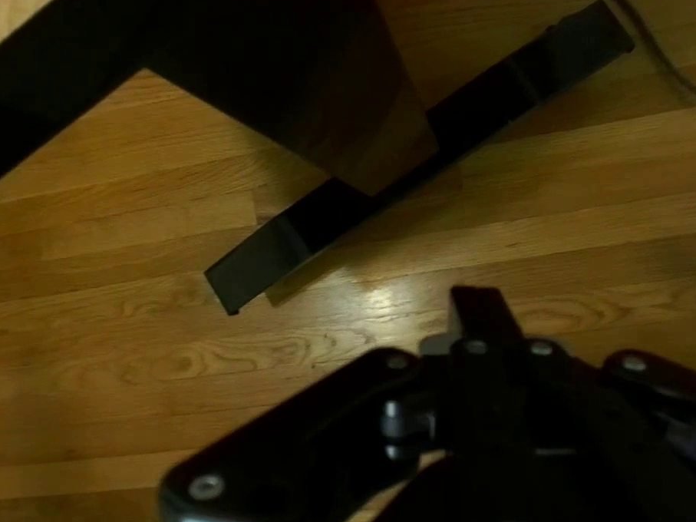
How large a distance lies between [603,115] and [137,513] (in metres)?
0.83

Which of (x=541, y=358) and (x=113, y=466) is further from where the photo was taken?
(x=113, y=466)

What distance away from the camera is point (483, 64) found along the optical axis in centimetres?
81.1

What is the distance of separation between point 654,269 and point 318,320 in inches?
19.11

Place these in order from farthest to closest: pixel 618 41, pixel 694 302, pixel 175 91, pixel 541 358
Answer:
1. pixel 175 91
2. pixel 694 302
3. pixel 618 41
4. pixel 541 358

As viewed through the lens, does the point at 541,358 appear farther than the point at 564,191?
No

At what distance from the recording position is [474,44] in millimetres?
814

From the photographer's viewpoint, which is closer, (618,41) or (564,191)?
(618,41)

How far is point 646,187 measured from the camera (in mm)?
767

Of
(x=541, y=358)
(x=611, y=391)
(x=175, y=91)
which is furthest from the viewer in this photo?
(x=175, y=91)

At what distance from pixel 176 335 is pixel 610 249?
2.184ft

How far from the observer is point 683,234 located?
0.76 meters

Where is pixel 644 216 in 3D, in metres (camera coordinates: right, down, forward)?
(0.413, -0.062, 0.768)

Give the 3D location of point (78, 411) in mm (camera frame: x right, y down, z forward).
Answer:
(-437, 246, 934)

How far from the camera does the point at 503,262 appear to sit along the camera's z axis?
0.81m

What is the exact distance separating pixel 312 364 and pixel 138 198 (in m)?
0.39

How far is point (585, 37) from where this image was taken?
2.254 ft

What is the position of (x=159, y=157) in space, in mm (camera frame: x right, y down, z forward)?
(-300, -165, 915)

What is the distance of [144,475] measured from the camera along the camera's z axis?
2.970 ft

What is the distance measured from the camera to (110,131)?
0.93 meters

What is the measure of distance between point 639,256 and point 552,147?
0.20 meters

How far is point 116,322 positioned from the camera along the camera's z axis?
926 millimetres
